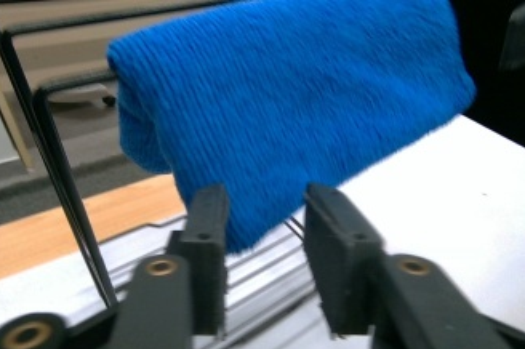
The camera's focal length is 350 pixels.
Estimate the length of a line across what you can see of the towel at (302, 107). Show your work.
Real span ≈ 15.9 cm
Opposite edges: (131, 157), (461, 61)
Span in the image = √((461 - 131)² + (157 - 61)²) = 344 px
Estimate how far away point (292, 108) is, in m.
0.14
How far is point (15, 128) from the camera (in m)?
1.24
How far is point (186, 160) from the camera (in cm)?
12.8
